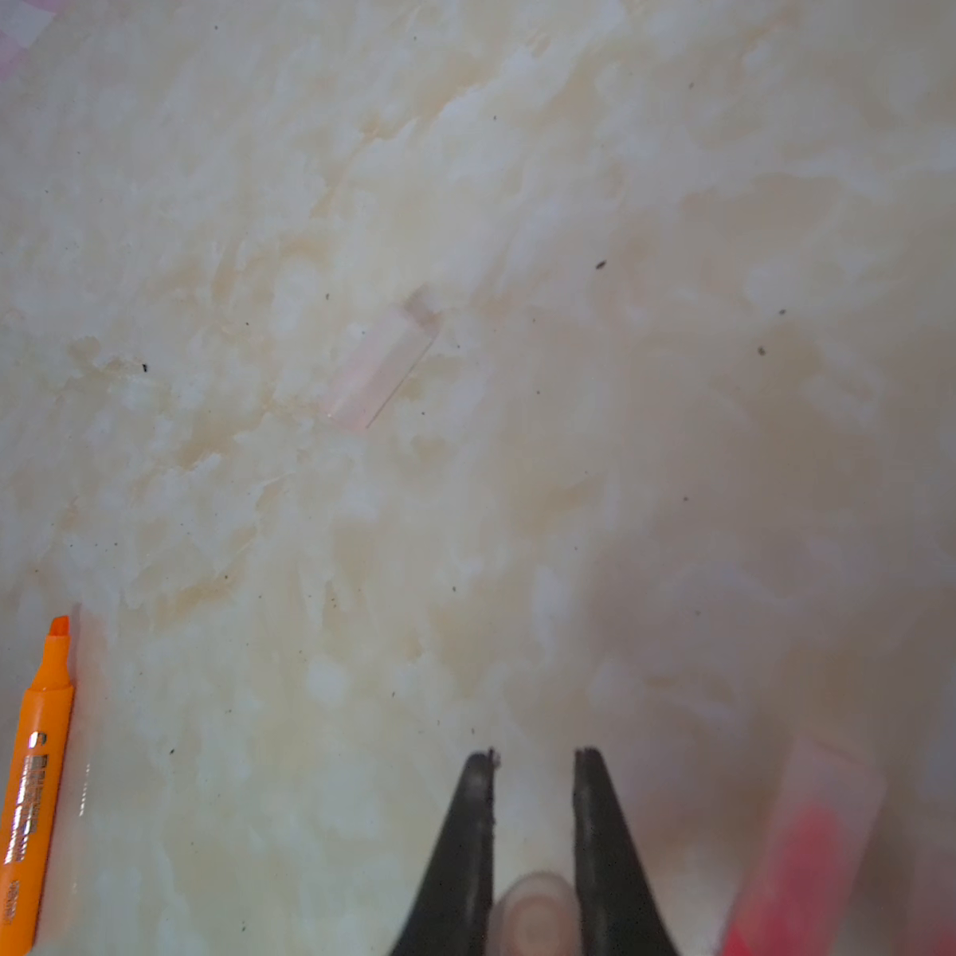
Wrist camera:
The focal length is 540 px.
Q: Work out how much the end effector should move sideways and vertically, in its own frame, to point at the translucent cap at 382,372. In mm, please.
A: 43 millimetres to the left; 41 millimetres up
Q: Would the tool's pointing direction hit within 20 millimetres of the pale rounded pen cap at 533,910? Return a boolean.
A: False
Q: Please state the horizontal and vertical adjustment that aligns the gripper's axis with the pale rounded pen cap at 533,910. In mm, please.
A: 2 millimetres to the right; 54 millimetres down
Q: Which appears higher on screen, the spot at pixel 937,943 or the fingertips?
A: The fingertips
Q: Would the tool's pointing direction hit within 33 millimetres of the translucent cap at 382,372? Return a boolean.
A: False
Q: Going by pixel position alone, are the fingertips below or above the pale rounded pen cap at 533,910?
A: Above
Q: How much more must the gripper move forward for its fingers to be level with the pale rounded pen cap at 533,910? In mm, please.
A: Roughly 8 millimetres
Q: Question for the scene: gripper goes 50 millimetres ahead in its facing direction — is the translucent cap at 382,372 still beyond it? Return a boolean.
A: True
